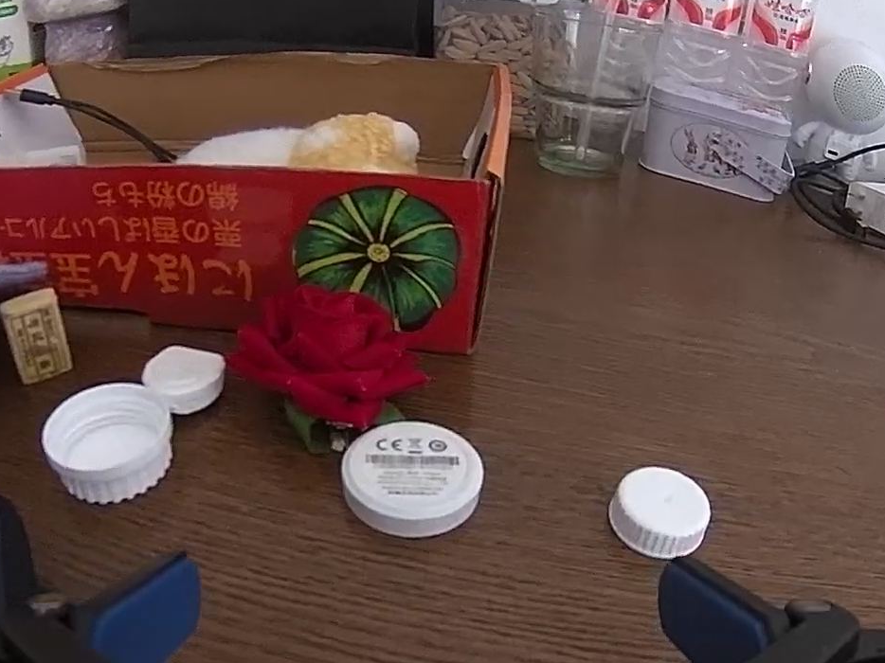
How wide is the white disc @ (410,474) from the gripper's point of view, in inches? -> Approx. 1.6 inches
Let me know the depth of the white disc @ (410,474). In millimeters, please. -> Approx. 203 millimeters
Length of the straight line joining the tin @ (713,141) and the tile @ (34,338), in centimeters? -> Approx. 44.3 centimeters
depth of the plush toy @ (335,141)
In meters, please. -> Approx. 0.292 meters
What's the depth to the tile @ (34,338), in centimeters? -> Approx. 23.2 centimeters
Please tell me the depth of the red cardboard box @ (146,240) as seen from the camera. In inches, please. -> Approx. 9.8 inches
